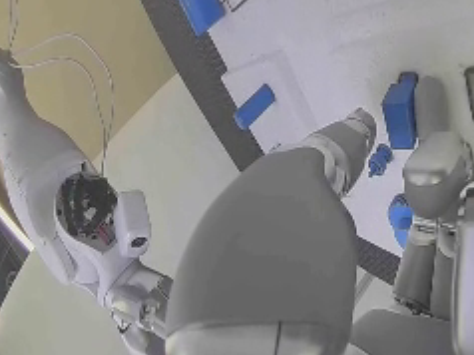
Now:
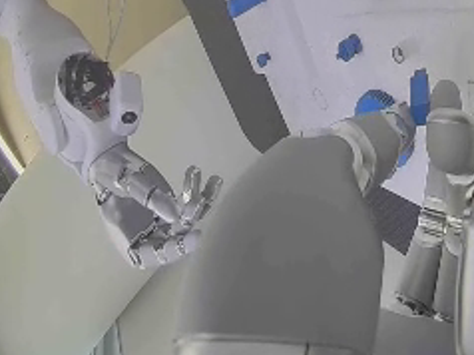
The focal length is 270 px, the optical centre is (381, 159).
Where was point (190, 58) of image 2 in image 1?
[188, 115]
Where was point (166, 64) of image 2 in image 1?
[164, 125]
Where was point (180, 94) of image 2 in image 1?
[181, 153]
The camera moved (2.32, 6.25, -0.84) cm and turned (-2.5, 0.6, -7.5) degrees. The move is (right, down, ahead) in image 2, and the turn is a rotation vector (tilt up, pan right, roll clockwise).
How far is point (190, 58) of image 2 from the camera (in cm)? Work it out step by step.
Match in image 1: (188, 115)
Lens distortion: too large to triangulate
Depth by eye ≈ 122.3 cm
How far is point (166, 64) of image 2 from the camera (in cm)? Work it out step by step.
Match in image 1: (164, 125)
Lens distortion: too large to triangulate
Depth by eye ≈ 112.4 cm
